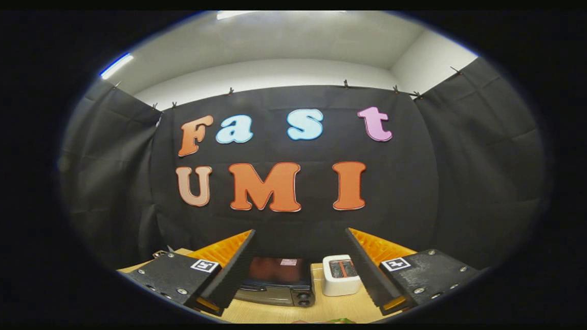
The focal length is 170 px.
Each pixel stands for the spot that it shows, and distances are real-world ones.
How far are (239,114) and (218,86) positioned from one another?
133.3 centimetres

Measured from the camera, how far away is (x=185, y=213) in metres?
0.863

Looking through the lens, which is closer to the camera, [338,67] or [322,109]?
[322,109]

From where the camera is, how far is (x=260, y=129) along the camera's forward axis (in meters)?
0.902

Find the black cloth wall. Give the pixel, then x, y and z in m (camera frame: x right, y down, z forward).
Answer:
(431, 188), at (0.841, 0.148, 0.763)

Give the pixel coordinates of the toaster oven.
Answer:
[277, 285]

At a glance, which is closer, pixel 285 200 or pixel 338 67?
pixel 285 200

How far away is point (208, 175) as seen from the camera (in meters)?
0.875

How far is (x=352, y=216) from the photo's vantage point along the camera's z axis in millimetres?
761

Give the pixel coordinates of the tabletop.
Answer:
(273, 313)

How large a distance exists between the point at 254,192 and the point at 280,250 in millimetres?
372

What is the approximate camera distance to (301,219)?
77.7 centimetres

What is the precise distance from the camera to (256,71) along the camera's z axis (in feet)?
6.035

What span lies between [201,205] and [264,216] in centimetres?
40.0

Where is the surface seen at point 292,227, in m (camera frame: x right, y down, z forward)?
(-0.005, 0.355, 0.772)

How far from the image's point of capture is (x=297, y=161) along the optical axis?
0.843m

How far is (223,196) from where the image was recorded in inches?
33.07

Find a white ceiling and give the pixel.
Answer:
(287, 39)

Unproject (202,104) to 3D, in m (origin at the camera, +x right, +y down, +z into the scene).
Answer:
(-0.650, -0.499, 0.997)

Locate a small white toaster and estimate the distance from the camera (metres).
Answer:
(341,276), 0.402 metres

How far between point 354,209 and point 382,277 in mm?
776
